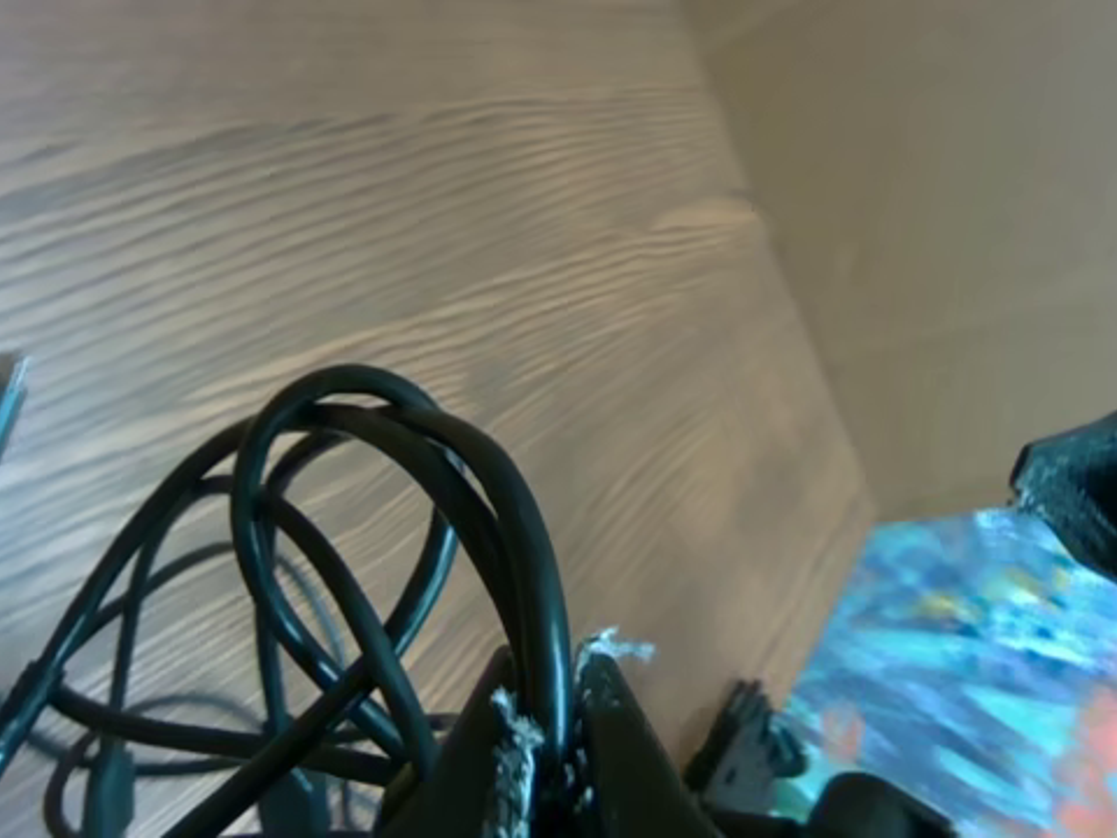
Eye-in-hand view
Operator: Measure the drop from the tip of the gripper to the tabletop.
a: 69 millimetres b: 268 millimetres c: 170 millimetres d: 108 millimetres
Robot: b
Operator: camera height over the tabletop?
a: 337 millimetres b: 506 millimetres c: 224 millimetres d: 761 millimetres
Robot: a
